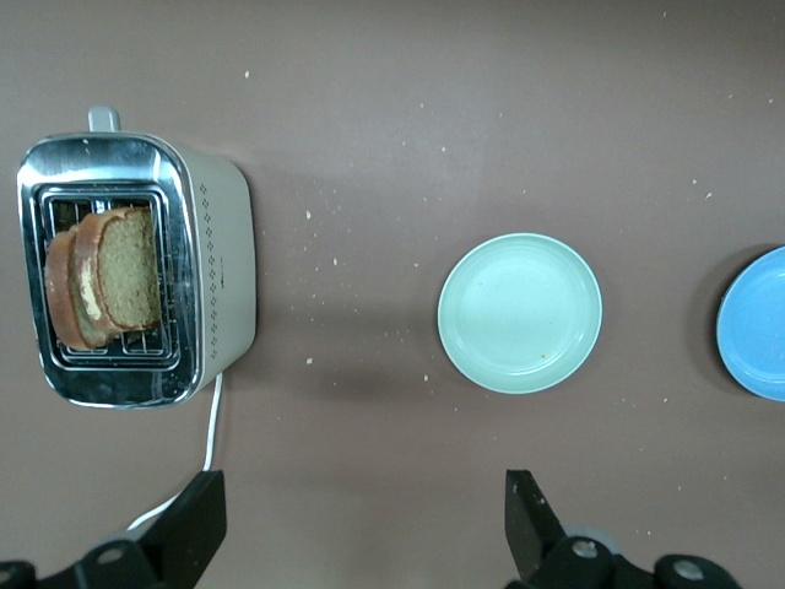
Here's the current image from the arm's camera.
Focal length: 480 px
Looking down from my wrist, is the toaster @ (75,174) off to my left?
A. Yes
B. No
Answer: A. Yes
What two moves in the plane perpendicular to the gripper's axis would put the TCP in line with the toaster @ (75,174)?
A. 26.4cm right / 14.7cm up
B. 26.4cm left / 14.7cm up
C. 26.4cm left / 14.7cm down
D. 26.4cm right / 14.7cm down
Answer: B. 26.4cm left / 14.7cm up
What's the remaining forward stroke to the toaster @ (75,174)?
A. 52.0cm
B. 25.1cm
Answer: B. 25.1cm
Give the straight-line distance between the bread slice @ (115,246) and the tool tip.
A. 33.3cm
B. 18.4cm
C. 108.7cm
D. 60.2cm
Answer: A. 33.3cm
